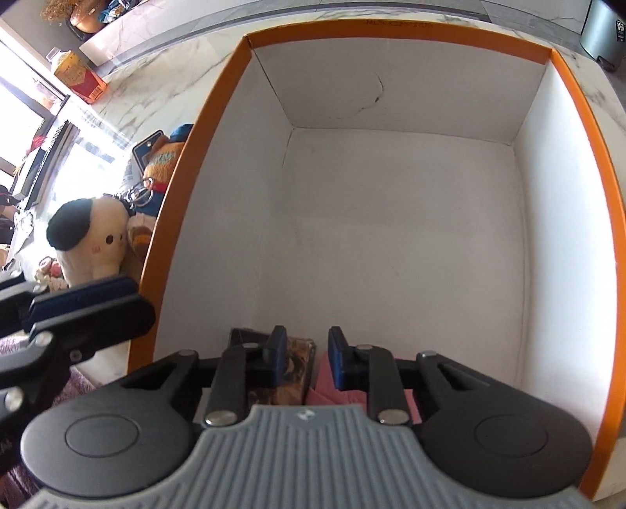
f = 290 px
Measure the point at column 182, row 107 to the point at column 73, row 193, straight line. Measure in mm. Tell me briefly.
Estimated: 293 millimeters.
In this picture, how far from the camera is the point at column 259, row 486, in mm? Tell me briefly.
Around 40 millimeters.
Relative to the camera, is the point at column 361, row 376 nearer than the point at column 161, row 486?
no
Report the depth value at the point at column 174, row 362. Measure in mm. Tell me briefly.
Roughly 82 millimeters.
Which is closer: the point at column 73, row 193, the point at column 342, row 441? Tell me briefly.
Closer: the point at column 342, row 441
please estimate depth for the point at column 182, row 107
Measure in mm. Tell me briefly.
Somewhere near 384 millimeters.
